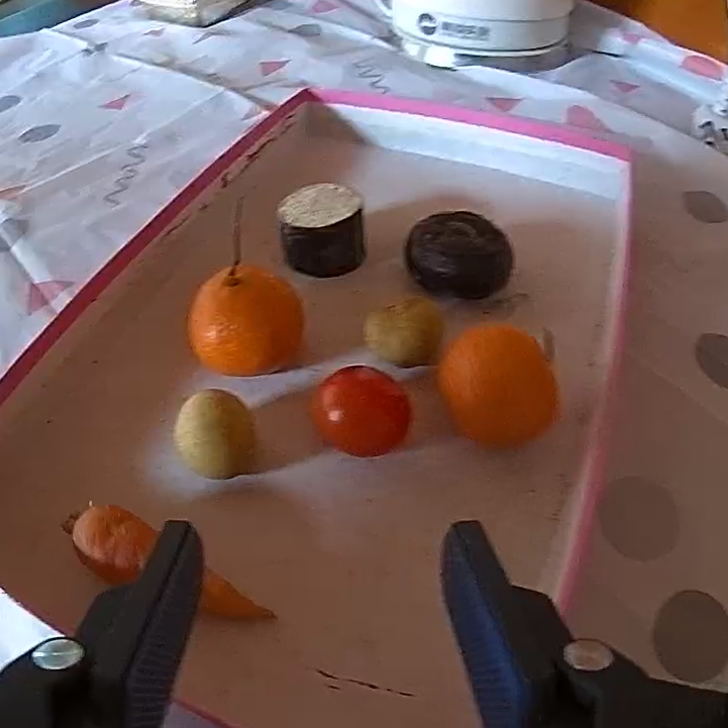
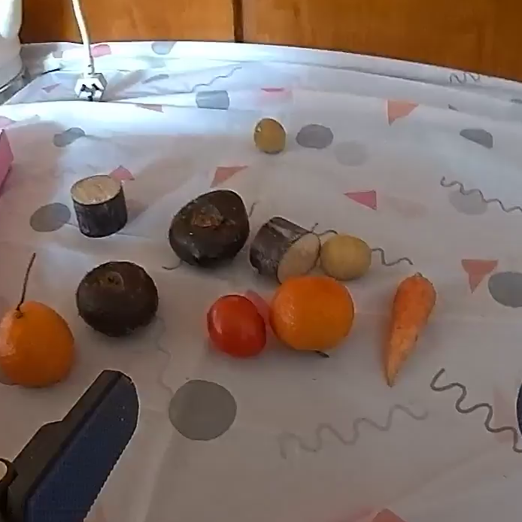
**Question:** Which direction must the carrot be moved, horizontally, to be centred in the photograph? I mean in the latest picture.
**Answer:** left

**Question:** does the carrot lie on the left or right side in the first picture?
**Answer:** left

